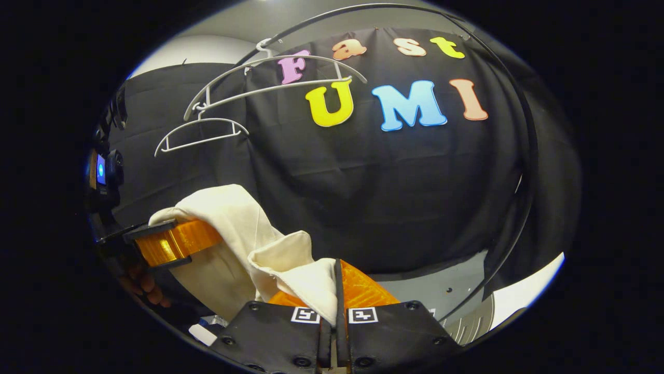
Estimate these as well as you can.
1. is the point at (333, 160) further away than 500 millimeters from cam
yes
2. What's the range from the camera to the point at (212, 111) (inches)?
It's about 29.5 inches away.
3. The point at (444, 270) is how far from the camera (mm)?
Depth: 778 millimeters.
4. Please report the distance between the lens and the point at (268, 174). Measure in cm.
I'd say 98.4 centimeters.
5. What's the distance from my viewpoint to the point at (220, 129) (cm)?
Roughly 81.1 centimeters from the viewpoint.
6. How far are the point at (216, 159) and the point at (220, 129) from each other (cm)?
Straight line: 24.0 centimeters.
